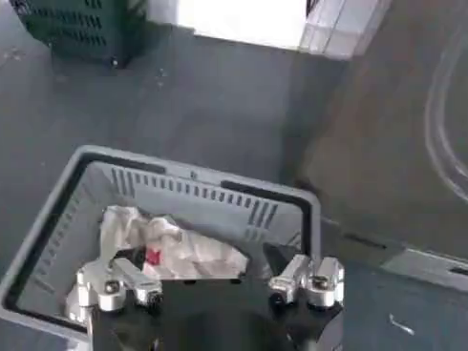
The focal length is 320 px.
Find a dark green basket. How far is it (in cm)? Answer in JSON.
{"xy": [93, 30], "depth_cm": 87.8}
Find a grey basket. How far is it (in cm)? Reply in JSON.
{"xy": [242, 210], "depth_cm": 56.8}
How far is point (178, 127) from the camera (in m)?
0.869
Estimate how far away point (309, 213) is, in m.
0.508
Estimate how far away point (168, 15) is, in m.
1.123
